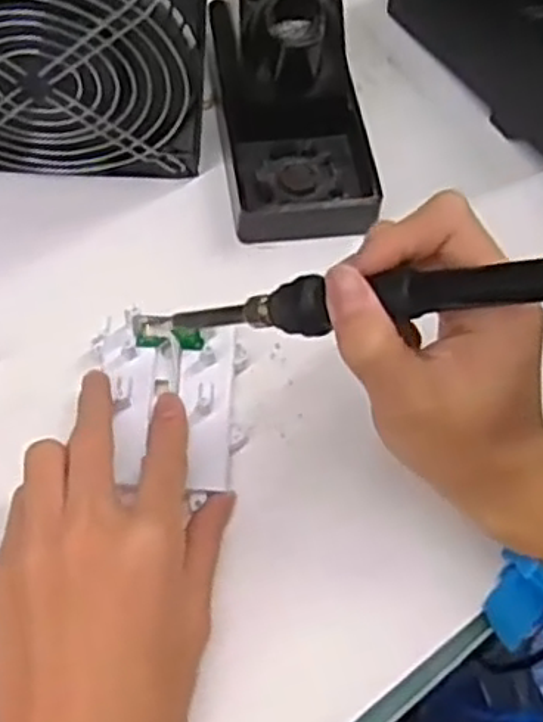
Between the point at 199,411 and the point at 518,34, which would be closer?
the point at 199,411

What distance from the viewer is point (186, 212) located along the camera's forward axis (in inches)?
17.54

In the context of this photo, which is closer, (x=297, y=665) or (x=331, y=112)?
(x=297, y=665)

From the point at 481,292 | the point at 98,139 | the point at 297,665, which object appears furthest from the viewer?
the point at 98,139

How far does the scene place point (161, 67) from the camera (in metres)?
0.37

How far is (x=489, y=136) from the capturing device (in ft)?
1.57

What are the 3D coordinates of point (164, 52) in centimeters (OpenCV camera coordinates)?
(-4.5, -13.1, 36.2)

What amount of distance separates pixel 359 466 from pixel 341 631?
0.07 metres

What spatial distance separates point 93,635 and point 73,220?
22.5 centimetres

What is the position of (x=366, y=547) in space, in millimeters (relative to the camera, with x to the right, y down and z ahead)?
(40, 79, 388)

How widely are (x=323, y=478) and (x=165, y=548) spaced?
0.352ft

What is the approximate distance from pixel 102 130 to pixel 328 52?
12.2 cm

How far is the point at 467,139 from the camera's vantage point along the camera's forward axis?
18.88 inches

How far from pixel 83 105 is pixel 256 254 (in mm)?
110

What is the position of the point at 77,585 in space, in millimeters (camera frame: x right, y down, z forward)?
(-65, 75, 296)

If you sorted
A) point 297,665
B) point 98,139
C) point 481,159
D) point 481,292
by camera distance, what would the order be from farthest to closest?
1. point 481,159
2. point 98,139
3. point 297,665
4. point 481,292

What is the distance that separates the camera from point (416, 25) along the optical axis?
1.621 feet

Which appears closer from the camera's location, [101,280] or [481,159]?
[101,280]

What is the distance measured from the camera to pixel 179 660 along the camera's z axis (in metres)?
0.31

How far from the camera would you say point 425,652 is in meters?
0.36

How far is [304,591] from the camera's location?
1.237 feet

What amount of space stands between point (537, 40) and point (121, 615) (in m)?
0.33

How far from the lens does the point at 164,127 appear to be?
0.41 m
